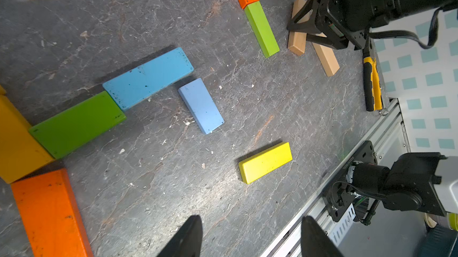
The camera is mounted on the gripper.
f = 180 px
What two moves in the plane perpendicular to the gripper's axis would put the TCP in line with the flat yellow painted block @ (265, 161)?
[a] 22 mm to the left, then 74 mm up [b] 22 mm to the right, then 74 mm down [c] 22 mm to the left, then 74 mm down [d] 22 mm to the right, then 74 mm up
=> b
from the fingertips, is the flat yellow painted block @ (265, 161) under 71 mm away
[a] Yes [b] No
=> b
